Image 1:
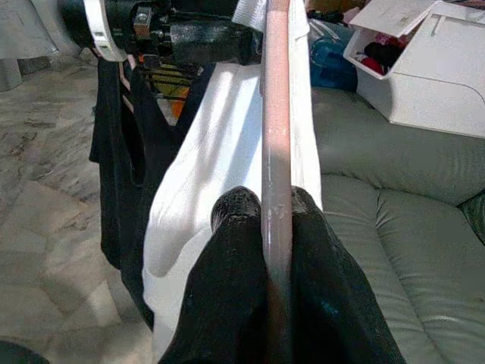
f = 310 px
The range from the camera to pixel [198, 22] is 0.19 meters.
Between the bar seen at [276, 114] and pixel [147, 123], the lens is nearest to the bar seen at [276, 114].
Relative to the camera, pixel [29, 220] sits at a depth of 1.07 meters.
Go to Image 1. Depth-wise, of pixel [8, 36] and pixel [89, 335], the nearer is pixel [8, 36].
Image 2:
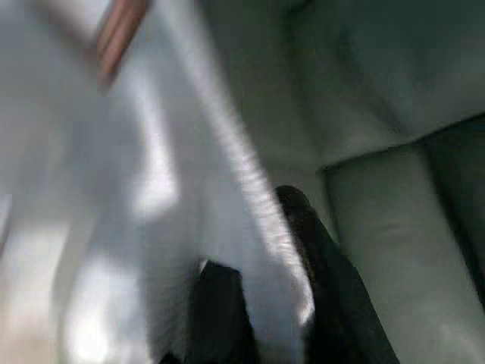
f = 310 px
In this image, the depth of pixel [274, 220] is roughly 0.07 meters.
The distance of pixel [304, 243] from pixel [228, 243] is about 0.02 meters.
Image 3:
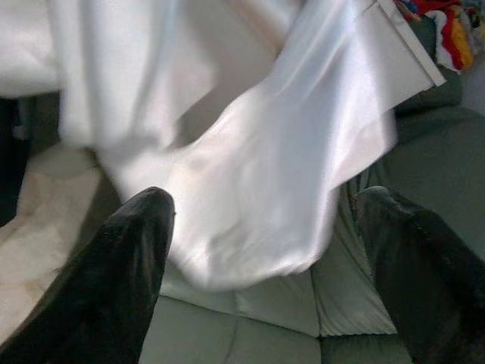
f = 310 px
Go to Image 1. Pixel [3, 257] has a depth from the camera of 0.96 meters.
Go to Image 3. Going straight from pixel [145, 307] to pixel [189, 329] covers 0.48 meters.
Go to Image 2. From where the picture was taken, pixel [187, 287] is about 0.07 meters away.
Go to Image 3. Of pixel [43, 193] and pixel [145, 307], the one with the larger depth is pixel [43, 193].
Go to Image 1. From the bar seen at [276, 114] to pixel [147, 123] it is 0.39 meters.
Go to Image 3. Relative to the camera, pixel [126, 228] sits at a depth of 0.07 meters.
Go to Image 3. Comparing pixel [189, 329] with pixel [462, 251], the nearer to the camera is pixel [462, 251].
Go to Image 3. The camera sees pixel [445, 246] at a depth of 0.07 meters.
